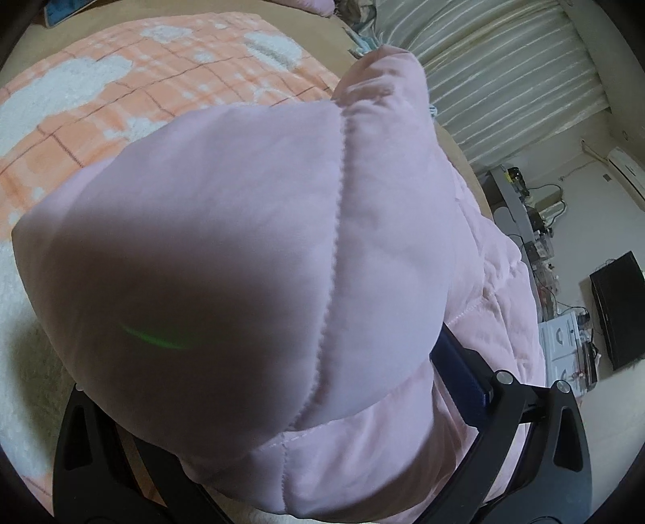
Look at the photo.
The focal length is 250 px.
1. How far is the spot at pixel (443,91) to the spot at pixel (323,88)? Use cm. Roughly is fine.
About 229 cm.
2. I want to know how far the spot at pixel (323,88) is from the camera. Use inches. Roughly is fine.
About 12 in.
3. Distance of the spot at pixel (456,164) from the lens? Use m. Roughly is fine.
About 0.88 m.
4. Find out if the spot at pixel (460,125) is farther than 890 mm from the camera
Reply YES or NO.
YES.
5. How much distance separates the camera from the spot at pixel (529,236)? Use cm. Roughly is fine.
About 162 cm.
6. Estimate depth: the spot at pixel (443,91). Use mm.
About 1769 mm.
